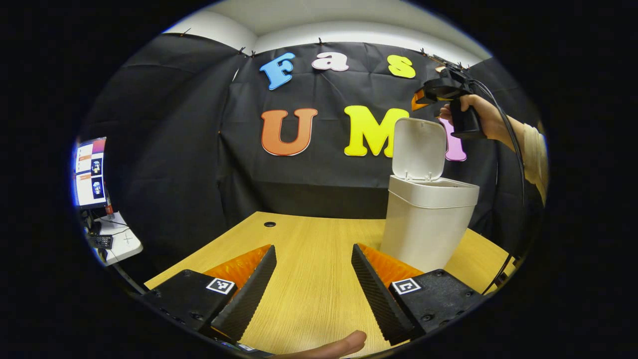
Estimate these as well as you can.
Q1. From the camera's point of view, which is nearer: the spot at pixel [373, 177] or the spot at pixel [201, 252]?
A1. The spot at pixel [201, 252].

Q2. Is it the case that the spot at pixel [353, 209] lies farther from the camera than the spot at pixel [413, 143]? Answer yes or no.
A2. Yes.

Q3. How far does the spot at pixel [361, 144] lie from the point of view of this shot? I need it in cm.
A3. 72.8 cm.

